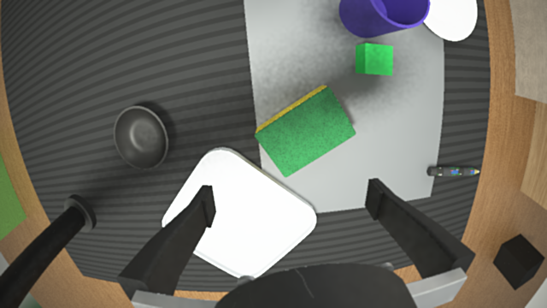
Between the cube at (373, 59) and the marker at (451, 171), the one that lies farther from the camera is the marker.
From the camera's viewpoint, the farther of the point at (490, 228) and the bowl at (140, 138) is the point at (490, 228).
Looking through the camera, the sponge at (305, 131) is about 30 cm away.
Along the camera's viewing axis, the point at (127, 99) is 32 cm out.
